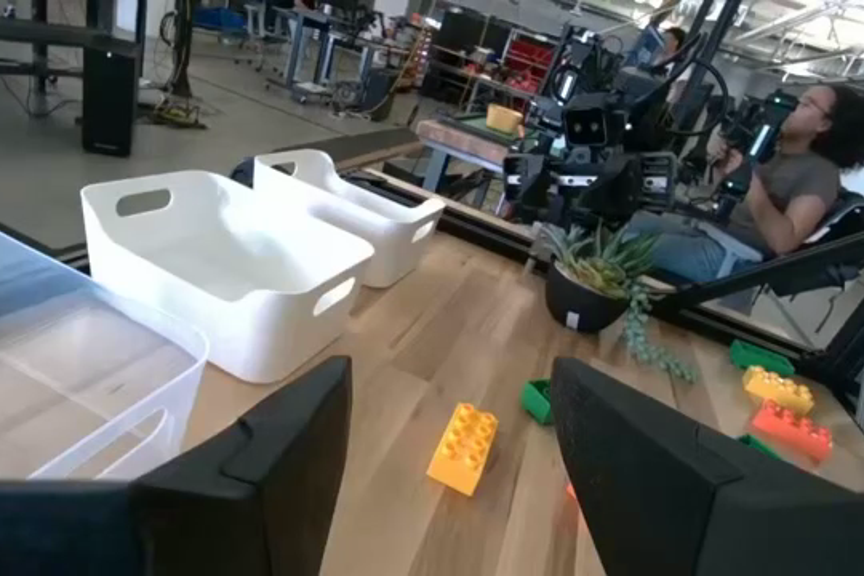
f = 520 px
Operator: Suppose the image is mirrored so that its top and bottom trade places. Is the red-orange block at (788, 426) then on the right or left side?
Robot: right
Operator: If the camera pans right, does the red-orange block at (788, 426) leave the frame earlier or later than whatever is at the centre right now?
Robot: later
